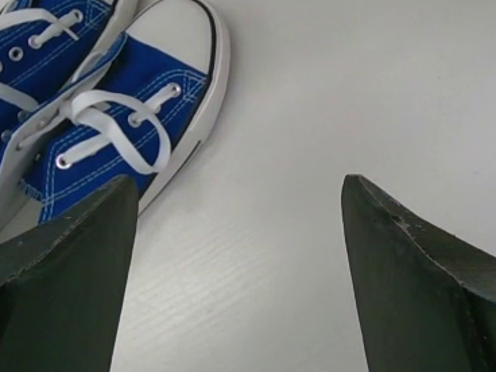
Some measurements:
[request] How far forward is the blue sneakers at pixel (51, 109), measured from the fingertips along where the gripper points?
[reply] About 12.3 centimeters.
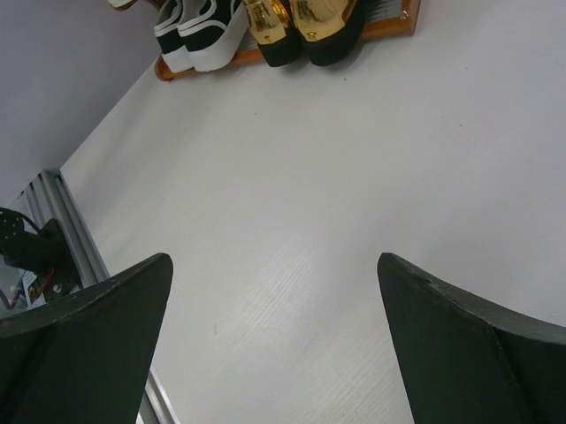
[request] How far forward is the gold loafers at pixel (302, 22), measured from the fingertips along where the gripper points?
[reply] About 39.1 centimeters.
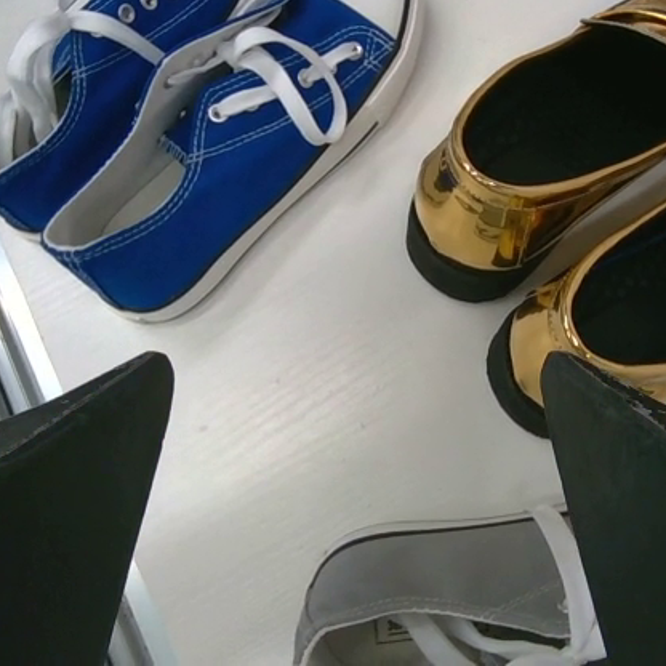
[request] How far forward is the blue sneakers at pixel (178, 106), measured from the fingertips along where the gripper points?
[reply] About 18.2 centimeters.
